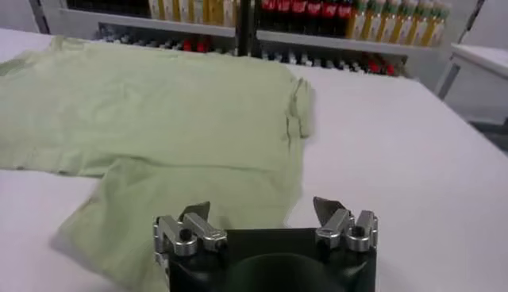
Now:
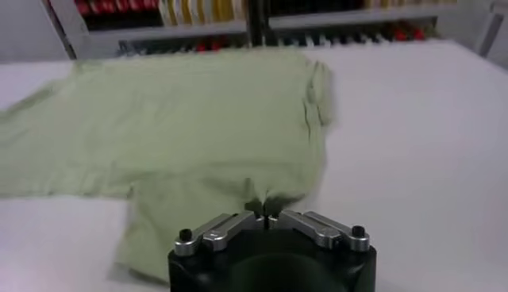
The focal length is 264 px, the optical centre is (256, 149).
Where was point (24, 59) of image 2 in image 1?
out of view
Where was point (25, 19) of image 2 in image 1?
out of view
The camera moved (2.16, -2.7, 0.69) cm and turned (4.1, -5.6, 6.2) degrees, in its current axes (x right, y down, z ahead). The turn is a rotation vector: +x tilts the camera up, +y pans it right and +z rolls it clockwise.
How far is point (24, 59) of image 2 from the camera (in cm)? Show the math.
Same point in image 1: out of view, so can't triangulate
Depth ≈ 223.9 cm
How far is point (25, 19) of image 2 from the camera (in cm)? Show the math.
Same point in image 1: out of view, so can't triangulate
Depth ≈ 204.3 cm
